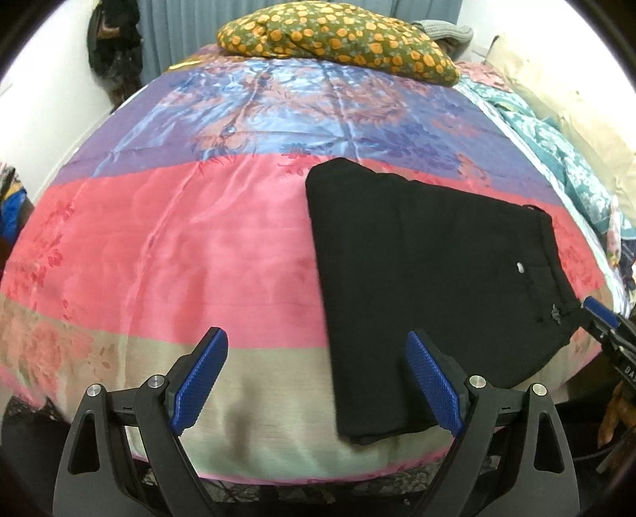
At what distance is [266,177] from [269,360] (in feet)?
0.696

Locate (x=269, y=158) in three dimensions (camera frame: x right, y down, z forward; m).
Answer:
(-0.061, -0.143, 0.310)

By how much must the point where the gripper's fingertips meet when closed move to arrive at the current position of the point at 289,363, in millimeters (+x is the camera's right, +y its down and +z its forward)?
(-18, 40, 42)

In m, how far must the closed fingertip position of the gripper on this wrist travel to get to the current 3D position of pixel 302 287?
0.080

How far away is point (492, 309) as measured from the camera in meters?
0.183

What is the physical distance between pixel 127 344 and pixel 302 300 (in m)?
0.165

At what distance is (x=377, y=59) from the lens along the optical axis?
66.1 cm

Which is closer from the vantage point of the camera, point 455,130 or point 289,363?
point 289,363

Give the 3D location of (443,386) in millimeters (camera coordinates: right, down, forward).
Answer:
(47, 44, 72)

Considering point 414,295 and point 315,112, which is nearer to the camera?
point 414,295

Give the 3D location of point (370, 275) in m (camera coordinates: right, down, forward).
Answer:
(0.045, 0.009, 0.192)

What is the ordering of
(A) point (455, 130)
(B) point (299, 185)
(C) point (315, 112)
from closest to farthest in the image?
(B) point (299, 185), (C) point (315, 112), (A) point (455, 130)

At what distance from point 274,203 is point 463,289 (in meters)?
0.210

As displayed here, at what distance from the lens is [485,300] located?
18.7 centimetres

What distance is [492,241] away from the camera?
0.213 m

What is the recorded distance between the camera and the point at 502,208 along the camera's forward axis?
0.228 meters

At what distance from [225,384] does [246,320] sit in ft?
0.179

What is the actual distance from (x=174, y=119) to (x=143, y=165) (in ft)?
0.518

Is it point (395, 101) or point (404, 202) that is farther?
point (395, 101)

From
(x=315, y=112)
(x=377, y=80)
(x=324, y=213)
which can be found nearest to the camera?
(x=324, y=213)

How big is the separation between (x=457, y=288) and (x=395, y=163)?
226 millimetres

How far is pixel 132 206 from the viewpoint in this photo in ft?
0.820

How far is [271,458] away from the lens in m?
0.133

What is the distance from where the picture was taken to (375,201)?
8.87 inches

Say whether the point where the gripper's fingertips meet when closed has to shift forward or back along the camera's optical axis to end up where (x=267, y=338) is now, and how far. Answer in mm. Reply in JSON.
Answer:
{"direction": "forward", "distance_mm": 51}

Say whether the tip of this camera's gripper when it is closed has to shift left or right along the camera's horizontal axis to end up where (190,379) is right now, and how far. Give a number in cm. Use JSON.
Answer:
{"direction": "left", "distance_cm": 4.4}

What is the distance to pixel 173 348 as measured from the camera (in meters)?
0.167
